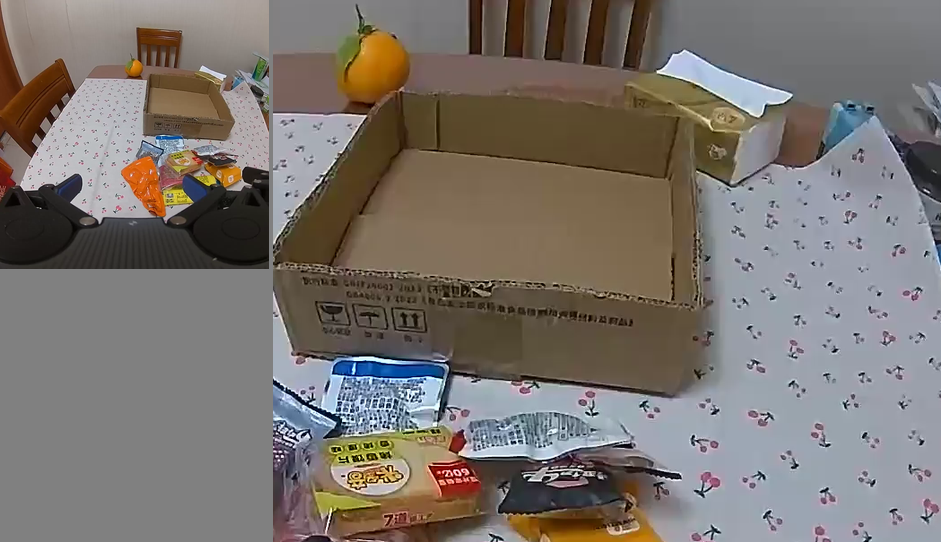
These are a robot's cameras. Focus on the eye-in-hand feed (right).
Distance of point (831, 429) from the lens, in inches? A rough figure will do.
16 in

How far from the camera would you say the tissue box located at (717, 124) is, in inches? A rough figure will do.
23 in

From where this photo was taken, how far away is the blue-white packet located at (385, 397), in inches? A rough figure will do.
15 in

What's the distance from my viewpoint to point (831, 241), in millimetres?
566 mm

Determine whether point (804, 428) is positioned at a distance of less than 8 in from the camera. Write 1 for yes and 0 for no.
0

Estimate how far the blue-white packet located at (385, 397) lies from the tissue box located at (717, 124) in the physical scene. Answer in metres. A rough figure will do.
0.37 m

